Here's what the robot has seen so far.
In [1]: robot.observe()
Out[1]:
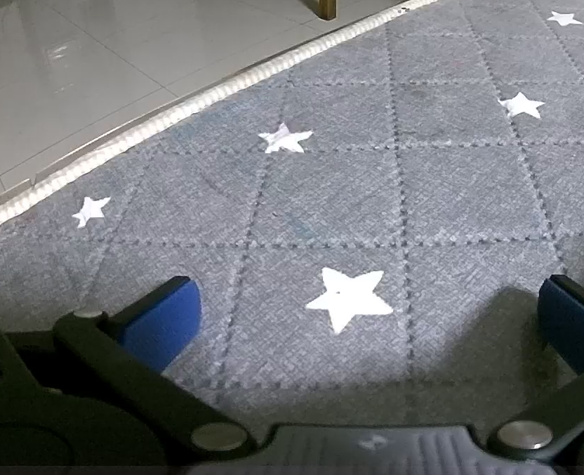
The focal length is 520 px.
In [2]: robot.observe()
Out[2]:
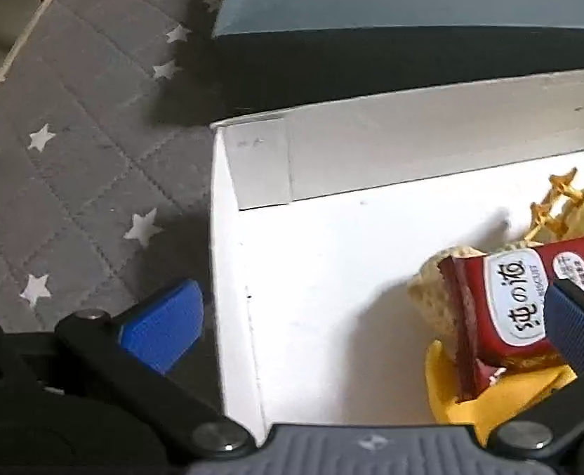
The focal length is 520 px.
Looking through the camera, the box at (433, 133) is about 26 cm away.
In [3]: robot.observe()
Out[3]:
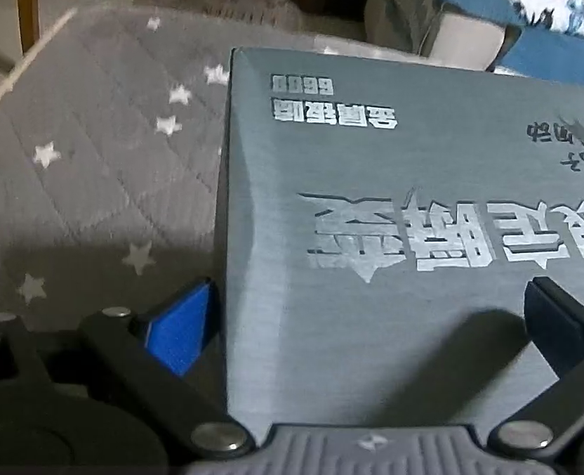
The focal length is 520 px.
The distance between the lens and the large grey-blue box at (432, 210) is 14 cm.
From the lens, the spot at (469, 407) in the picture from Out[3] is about 12 cm away.
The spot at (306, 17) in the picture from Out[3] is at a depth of 190 cm.
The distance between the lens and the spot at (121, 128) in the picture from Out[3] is 40 cm.
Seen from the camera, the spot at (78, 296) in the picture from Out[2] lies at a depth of 28 cm.
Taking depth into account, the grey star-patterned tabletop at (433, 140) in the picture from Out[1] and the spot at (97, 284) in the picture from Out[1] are 15 cm apart.
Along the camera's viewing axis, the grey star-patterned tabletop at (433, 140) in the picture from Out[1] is 22 cm out.
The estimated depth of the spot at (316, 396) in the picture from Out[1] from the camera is 14 cm.
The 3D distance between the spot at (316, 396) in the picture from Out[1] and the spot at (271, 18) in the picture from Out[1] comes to 195 cm.
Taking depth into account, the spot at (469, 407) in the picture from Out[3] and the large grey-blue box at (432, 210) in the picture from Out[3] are 6 cm apart.
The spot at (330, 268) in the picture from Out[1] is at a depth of 17 cm.
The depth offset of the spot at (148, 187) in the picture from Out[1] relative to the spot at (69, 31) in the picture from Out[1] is -182 cm.
